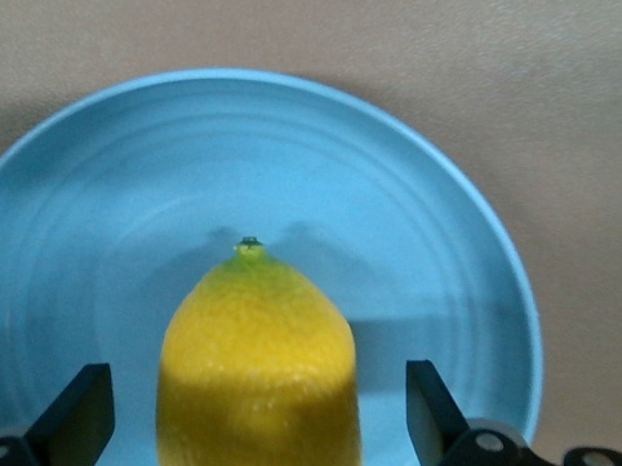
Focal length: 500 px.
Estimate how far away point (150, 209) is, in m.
0.167
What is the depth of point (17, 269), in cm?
16.4
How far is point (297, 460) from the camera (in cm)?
11.8
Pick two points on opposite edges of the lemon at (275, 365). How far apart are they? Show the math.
Real span ≈ 5.3 cm
Edge pixels: (159, 365), (355, 365)
Span in the image = 355 - 159 = 196 px
